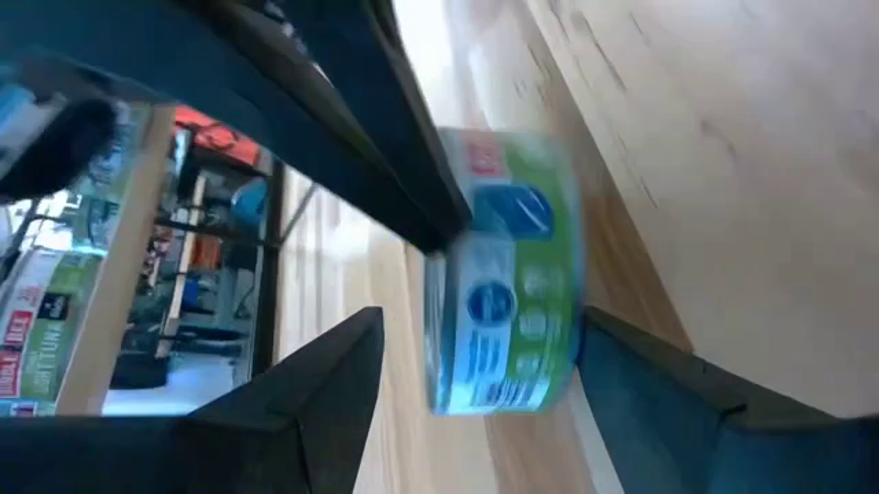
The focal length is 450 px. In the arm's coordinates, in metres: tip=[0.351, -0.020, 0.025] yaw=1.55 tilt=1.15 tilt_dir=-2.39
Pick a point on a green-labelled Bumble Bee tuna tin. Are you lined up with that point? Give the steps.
Green-labelled Bumble Bee tuna tin: pixel (504, 280)
Where the gripper would land if lowered straight down: (483, 328)
Gap right in the picture ≈ 0.017 m
Gap up in the picture ≈ 0.006 m
Picture right, in the arm's axes = (cos(yaw), sin(yaw)) = (cos(1.55), sin(1.55)) = (0.021, 1.000)
Picture up, in the arm's axes = (-sin(yaw), cos(yaw)) = (-1.000, 0.021)
Move = gap right × picture right + gap up × picture up = 0.017 × (0.021, 1.000) + 0.006 × (-1.000, 0.021) = (-0.006, 0.017) m
New position = tip + move = (0.351, -0.020) + (-0.006, 0.017) = (0.345, -0.003) m
Length of the move = √((-0.006)² + 0.017²) = 0.018 m
Lined up (within 0.02 m)? 0.018 < 0.02, so yes
